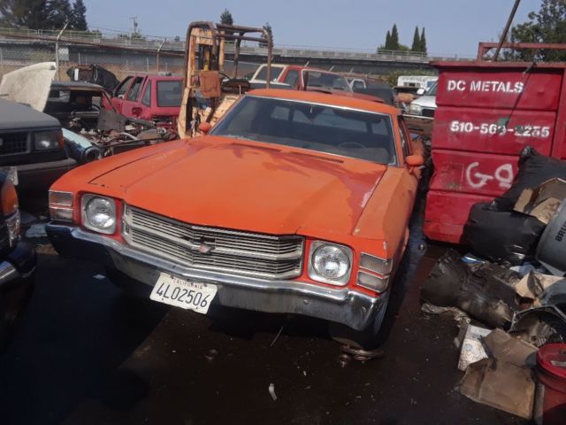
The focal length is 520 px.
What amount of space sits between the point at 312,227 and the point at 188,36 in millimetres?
6574

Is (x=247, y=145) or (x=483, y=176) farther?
(x=483, y=176)

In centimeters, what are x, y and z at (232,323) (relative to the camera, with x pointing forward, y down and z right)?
(380, 80, -37)

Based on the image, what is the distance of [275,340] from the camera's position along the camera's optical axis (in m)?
3.59

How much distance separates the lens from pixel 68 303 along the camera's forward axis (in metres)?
3.91

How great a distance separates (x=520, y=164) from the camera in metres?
5.07

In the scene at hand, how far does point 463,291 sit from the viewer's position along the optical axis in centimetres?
412

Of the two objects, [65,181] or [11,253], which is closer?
[11,253]

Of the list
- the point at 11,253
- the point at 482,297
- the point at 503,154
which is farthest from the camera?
the point at 503,154

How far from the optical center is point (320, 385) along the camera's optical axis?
3180 millimetres

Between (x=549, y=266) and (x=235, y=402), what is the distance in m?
2.81

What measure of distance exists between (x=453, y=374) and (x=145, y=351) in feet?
6.54

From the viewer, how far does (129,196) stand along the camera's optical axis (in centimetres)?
318

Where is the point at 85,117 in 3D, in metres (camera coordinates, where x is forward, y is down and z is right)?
(8.91, -1.61, -3.36)

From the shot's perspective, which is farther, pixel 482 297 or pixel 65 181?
pixel 482 297

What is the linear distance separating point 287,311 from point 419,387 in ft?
3.22

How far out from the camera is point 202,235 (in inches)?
118

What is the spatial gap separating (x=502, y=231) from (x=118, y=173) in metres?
3.27

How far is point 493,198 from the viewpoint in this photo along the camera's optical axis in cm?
536

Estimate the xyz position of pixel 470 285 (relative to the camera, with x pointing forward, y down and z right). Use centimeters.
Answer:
(414, 58, 148)

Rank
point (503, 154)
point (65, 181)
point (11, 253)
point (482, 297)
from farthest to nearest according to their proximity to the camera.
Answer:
1. point (503, 154)
2. point (482, 297)
3. point (65, 181)
4. point (11, 253)

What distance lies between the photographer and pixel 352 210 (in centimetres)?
321

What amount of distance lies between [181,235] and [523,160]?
11.6 feet
